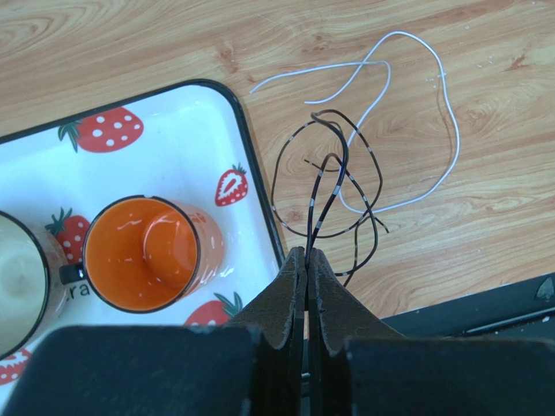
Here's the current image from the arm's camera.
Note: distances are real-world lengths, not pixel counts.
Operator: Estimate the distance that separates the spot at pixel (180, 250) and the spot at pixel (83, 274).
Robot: 0.084 m
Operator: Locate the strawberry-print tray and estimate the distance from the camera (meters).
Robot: (195, 130), 0.372 m
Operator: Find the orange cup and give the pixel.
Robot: (143, 251)
